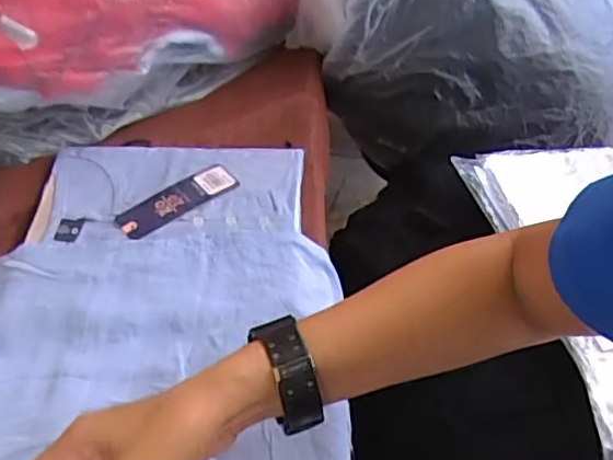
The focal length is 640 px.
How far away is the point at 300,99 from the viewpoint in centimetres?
76.3

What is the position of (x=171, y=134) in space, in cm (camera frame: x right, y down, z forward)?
(-15.2, -11.0, 72.9)

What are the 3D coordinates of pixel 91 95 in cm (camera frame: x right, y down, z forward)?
(-22.3, -14.0, 67.2)

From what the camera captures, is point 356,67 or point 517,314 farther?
point 356,67

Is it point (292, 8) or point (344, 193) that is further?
point (344, 193)

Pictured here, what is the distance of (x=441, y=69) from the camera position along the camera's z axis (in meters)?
0.755

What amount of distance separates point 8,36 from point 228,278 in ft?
0.988

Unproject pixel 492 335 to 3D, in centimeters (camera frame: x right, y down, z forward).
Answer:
(12.2, 6.9, 41.7)

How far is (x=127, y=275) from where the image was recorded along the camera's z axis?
22.93 inches

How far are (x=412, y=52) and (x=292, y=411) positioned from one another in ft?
1.597

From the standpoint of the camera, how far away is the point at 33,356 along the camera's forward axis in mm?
552

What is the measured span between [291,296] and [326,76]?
377 mm

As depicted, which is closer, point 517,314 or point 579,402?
point 517,314

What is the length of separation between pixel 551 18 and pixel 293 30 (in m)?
0.324

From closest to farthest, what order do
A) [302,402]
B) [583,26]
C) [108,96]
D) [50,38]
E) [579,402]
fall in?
[302,402], [579,402], [50,38], [108,96], [583,26]

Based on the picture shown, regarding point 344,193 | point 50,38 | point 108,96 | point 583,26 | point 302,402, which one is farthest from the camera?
point 344,193

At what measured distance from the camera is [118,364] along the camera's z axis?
0.543 metres

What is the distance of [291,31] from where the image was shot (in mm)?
827

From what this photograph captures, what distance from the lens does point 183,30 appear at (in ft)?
2.217

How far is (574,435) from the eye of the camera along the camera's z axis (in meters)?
0.485

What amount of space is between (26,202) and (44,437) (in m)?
0.266

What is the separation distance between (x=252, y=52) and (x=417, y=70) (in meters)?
0.213

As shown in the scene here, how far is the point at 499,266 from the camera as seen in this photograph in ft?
1.345
